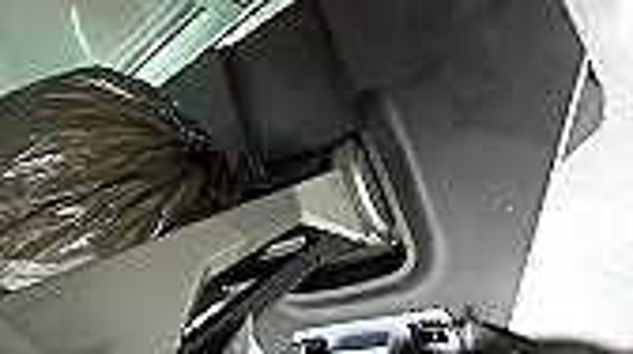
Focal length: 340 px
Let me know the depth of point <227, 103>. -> 532 mm.
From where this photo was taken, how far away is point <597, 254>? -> 580 mm.
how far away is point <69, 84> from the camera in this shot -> 297 mm.
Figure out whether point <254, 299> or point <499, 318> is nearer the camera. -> Point <254, 299>.
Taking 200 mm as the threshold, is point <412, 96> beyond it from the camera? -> Yes.
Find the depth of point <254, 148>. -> 507 mm.
